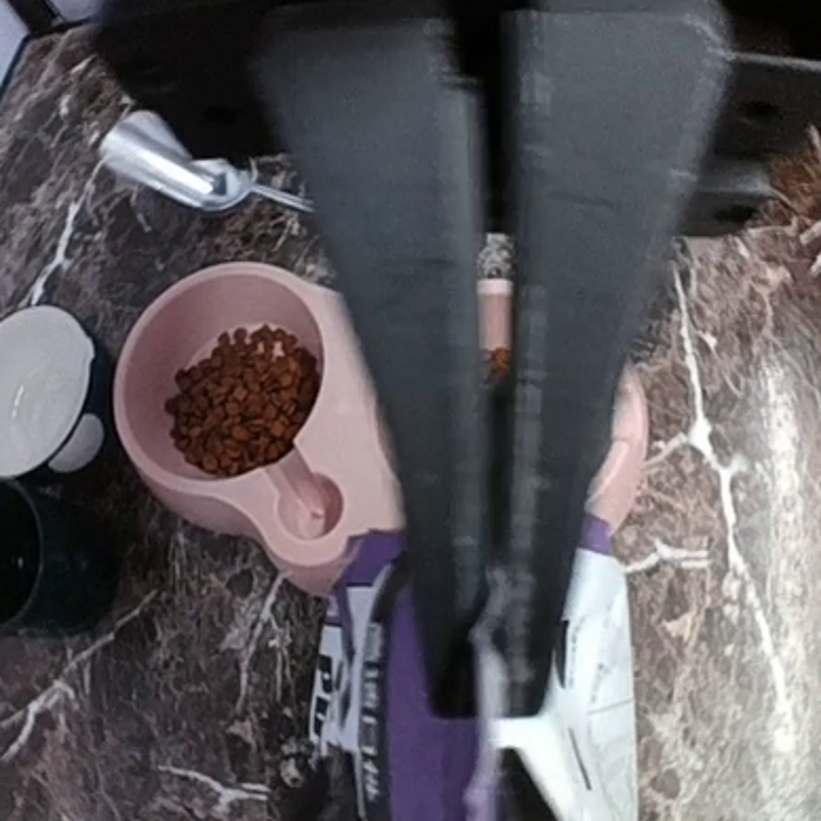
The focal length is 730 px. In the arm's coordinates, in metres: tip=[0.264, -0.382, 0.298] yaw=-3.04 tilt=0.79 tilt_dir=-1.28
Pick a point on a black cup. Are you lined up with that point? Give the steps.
Black cup: at (55, 583)
Going straight down, the gripper lands at: (518, 687)
Offset right in the picture ≈ -0.234 m
Offset up in the picture ≈ 0.049 m
Picture right, in the arm's axes = (cos(yaw), sin(yaw)) = (cos(-3.04), sin(-3.04)) = (-0.995, -0.101)
Picture up, in the arm's axes = (-sin(yaw), cos(yaw)) = (0.101, -0.995)
Move = offset right × picture right + offset up × picture up = -0.234 × (-0.995, -0.101) + 0.049 × (0.101, -0.995) = (0.238, -0.025) m
Goal = tip + move = (0.264, -0.382) + (0.238, -0.025) = (0.502, -0.407) m
Distance to move = √(0.238² + (-0.025)²) = 0.239 m
Lined up (within 0.02 m)? 0.239 ≥ 0.02, so no
